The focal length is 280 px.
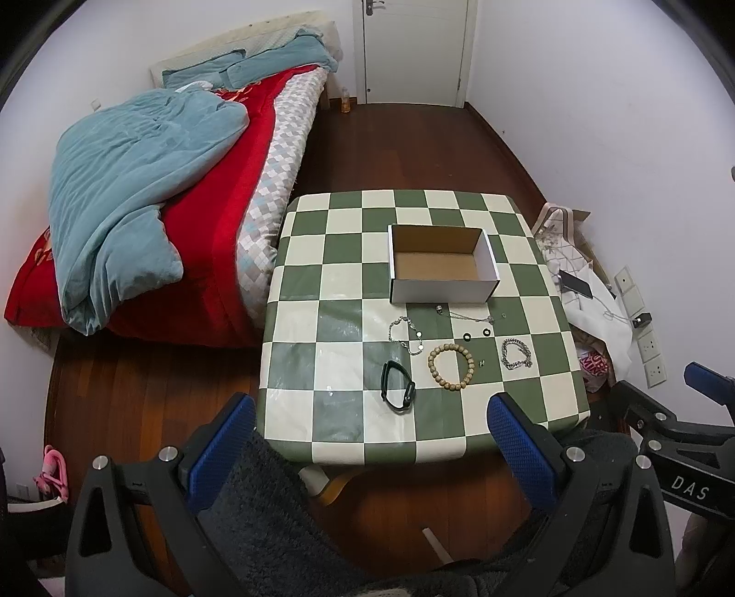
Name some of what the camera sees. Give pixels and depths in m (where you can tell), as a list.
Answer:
- open white cardboard box (441, 290): 0.455 m
- black wristband (398, 386): 0.423 m
- checkered tabletop (322, 285): 0.514 m
- chunky silver bracelet (517, 354)
- wooden bead bracelet (451, 366)
- thin silver chain (407, 334)

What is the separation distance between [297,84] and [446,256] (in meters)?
1.349

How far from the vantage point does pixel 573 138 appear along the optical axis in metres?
0.849

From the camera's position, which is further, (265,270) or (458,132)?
(458,132)

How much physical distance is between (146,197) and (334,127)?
1663 millimetres

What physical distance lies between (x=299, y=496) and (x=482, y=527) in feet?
2.187

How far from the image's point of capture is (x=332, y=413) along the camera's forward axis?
40.4cm

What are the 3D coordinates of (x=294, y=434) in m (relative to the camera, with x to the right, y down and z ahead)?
(-0.113, 0.186, 0.387)

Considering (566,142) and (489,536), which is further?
(566,142)

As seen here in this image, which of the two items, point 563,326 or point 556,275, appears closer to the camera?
point 563,326

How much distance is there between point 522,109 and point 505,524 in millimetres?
2030

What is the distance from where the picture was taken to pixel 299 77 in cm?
117.3

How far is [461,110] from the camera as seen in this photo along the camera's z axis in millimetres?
1961

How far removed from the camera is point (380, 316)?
48.2 cm

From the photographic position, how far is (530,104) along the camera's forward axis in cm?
108.4

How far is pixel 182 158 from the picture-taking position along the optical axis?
22.62 inches

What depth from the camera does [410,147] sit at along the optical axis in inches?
61.55

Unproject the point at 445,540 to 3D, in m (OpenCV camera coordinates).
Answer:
(0.229, 0.691, 0.618)
